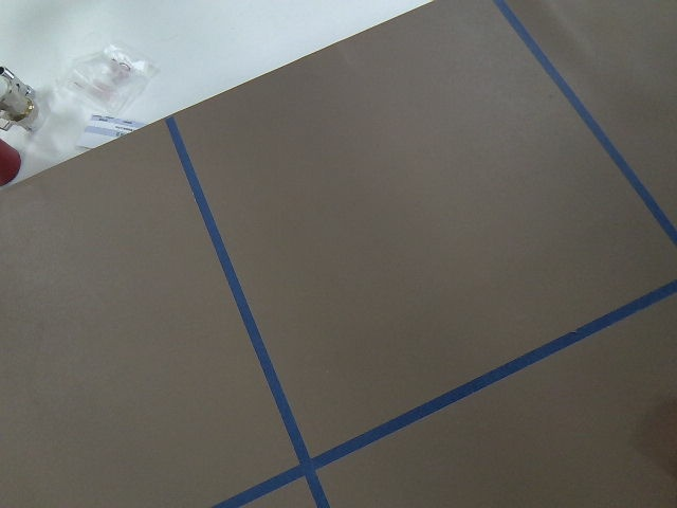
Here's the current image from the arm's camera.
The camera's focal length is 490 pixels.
the point at (x=487, y=372) camera range	44.7 cm.
the point at (x=77, y=337) distance to camera	49.1 cm.
the point at (x=289, y=482) observed depth	43.3 cm.
camera proximity the point at (x=457, y=457) vs the point at (x=36, y=316)	The point at (x=457, y=457).
measured distance the point at (x=257, y=417) to the point at (x=77, y=337)	20.2 cm.
the point at (x=527, y=214) distance from the point at (x=289, y=482)	33.8 cm.
